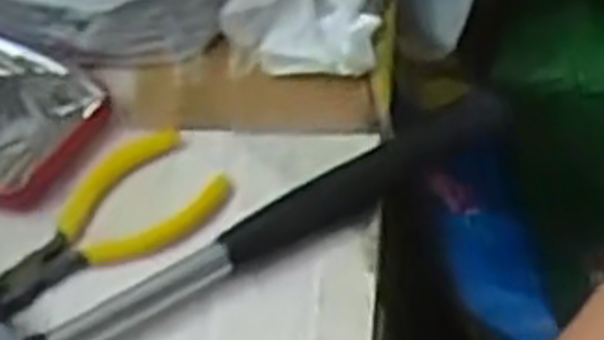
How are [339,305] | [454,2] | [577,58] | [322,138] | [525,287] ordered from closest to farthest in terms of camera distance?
[339,305] → [322,138] → [454,2] → [577,58] → [525,287]

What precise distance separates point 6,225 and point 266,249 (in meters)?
0.109

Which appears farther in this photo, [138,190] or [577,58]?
[577,58]

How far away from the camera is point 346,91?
50.0 centimetres

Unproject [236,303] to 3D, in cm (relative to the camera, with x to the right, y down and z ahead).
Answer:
(-2.4, 4.9, 42.5)

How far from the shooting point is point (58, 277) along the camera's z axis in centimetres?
43.5

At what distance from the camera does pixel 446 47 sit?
55.9 centimetres

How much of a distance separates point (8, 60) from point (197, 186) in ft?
0.405

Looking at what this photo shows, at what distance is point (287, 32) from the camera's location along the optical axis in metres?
0.486

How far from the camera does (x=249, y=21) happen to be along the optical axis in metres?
0.502

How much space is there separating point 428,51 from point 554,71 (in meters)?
0.093

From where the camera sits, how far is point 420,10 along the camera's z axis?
1.736 ft

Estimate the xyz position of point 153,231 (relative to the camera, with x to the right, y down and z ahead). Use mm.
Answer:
(-58, 24, 448)

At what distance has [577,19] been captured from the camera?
2.053 ft

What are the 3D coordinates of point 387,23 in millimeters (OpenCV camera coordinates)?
(35, -61, 472)

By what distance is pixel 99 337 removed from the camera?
0.414 m

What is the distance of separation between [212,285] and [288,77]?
11.4cm

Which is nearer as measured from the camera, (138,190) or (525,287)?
(138,190)

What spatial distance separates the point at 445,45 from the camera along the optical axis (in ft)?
1.825

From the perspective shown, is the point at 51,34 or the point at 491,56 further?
the point at 491,56

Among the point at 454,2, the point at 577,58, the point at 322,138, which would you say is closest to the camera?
the point at 322,138

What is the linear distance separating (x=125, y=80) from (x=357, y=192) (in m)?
0.119

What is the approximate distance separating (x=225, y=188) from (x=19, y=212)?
0.087m
